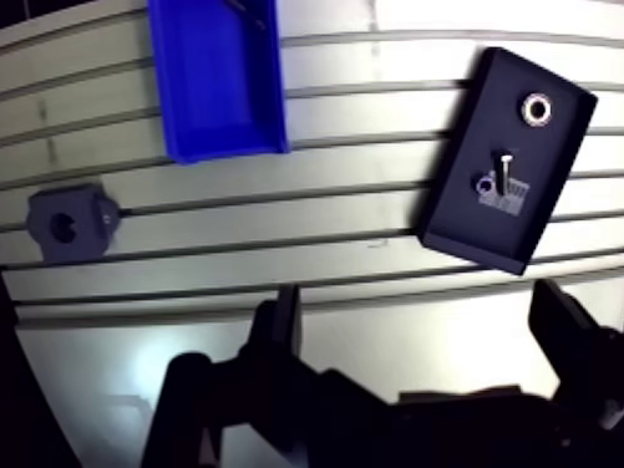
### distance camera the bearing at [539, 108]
approximately 432mm

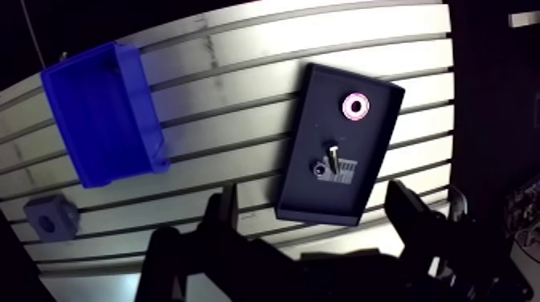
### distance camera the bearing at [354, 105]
approximately 377mm

